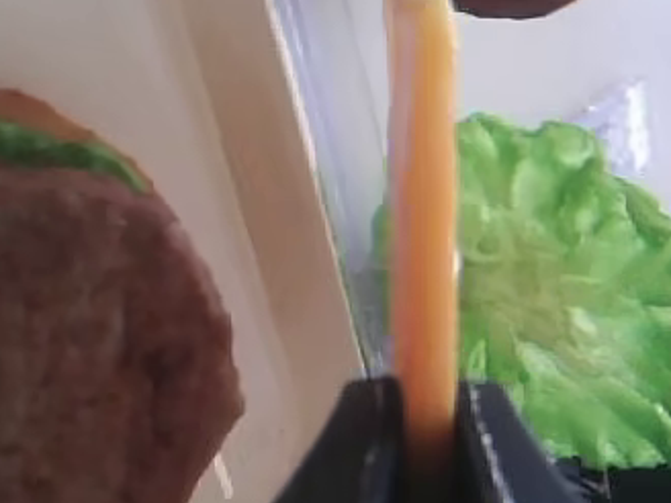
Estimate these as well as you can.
the spot at pixel (410, 434) or the spot at pixel (64, 473) nearer to camera
The spot at pixel (410, 434).
What is the depth value of the spot at pixel (596, 97)? I need it in centimetres.
39.1cm.
For this image, determine the depth of the spot at pixel (172, 289). I need it in centimetres.
20.9cm.
How much distance separates the camera from the spot at pixel (606, 133)? I need it in centimetres.
39.5cm.
Please report the distance between the lens and the spot at pixel (359, 301). I need it in centimetres.
28.2cm.
